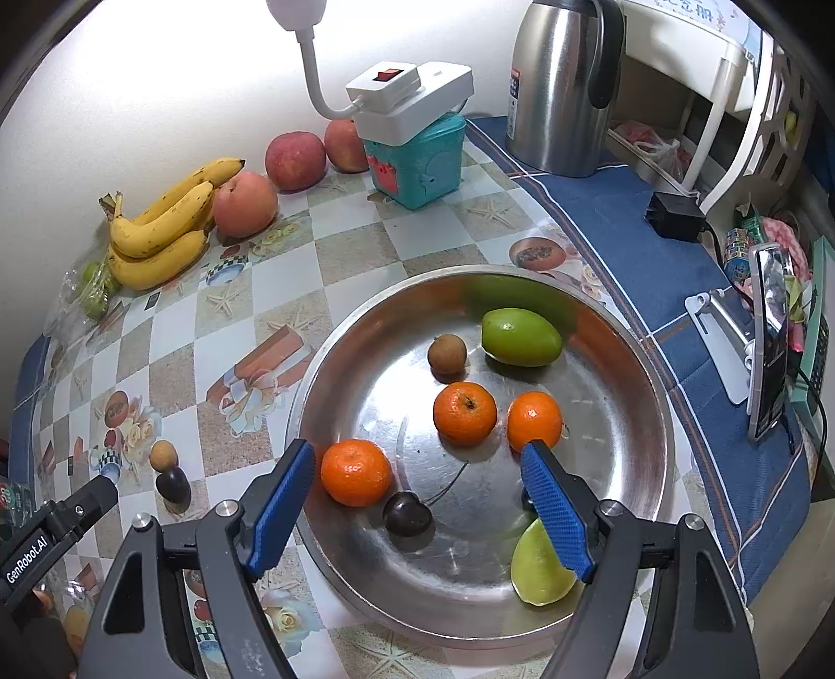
Query: Could you estimate how far the brown fruit near (448, 352) is from the camera?
Result: 7.9 in
Query: Could you estimate how far the green fruit near (514, 336) is from the camera?
Result: 7.5 in
Query: Could you estimate how far the steel bowl near (439, 585) is from the camera?
Result: 6.1 in
Query: Could you estimate how far the teal box near (416, 173) is from the camera?
Result: 9.8 in
